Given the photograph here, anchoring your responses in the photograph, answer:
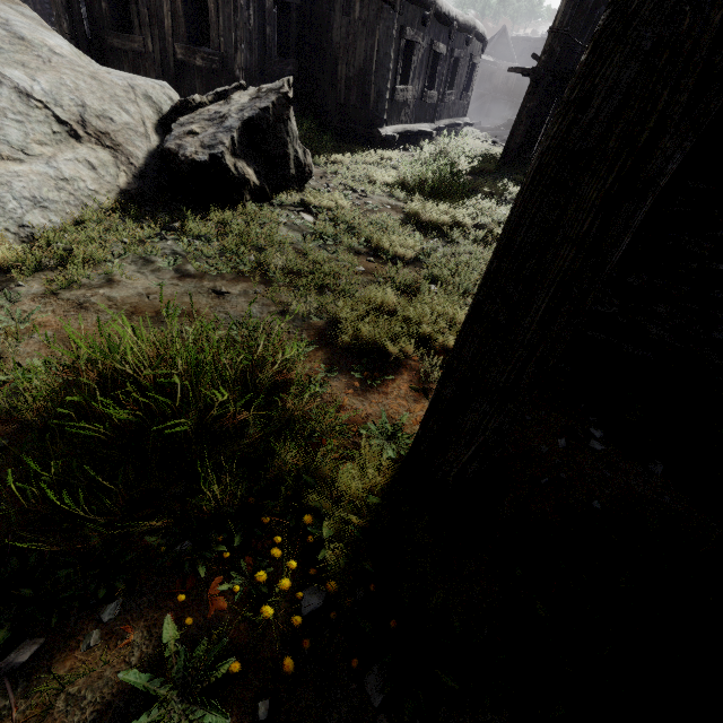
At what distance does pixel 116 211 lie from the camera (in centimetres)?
401

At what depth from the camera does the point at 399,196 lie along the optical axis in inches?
262

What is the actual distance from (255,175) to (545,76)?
955cm

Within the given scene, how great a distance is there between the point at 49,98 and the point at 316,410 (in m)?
4.87

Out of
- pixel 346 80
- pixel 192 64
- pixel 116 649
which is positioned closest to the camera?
pixel 116 649

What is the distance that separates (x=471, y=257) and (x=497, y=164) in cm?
821

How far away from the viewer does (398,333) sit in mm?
3061

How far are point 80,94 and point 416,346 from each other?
506 centimetres

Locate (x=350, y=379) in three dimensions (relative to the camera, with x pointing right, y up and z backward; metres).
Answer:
(-0.08, -0.13, -2.72)

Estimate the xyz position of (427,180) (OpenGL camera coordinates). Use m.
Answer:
(1.30, 3.57, -7.12)

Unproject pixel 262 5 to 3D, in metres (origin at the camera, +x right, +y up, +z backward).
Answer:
(-2.08, 7.51, -7.61)

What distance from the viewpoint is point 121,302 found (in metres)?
3.01

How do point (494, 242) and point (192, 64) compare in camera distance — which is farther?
point (192, 64)

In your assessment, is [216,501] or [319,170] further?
[319,170]

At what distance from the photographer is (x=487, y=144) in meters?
13.8

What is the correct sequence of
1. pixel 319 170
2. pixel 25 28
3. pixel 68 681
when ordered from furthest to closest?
1. pixel 319 170
2. pixel 25 28
3. pixel 68 681

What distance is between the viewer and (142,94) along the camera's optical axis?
5.12 m

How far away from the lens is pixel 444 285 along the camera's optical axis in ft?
13.1

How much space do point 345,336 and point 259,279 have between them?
1.35 m

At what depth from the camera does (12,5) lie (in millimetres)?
4859

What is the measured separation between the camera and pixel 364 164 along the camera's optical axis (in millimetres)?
8266

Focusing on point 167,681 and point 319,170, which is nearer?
point 167,681

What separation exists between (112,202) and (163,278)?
180 cm
